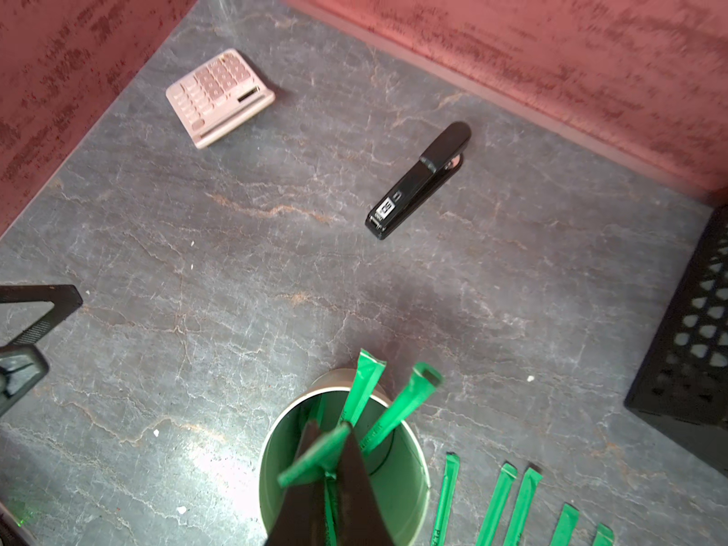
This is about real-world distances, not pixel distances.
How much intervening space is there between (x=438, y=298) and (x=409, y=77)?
0.962 feet

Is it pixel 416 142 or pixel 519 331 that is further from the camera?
pixel 416 142

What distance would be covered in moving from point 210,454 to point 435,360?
269 mm

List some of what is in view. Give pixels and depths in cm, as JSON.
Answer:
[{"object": "straw", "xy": [313, 461], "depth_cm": 7.6}, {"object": "stapler", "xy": [419, 182], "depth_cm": 35.5}]

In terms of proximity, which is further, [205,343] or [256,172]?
[256,172]

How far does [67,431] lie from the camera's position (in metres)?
0.32

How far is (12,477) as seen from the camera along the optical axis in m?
0.31

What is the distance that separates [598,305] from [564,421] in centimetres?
12.8

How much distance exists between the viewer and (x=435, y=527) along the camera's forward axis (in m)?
0.32

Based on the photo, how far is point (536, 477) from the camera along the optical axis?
336mm

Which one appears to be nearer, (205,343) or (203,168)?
(205,343)

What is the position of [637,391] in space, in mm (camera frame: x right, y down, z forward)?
(282, 115, 353)

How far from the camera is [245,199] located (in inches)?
15.40

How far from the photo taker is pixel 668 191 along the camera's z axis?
0.41 metres

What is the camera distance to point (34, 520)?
0.30 metres

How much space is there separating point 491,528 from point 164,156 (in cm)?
56.7

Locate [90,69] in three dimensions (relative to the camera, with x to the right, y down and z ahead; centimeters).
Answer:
(-41.6, -28.8, 41.7)

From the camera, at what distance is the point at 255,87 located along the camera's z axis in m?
0.40
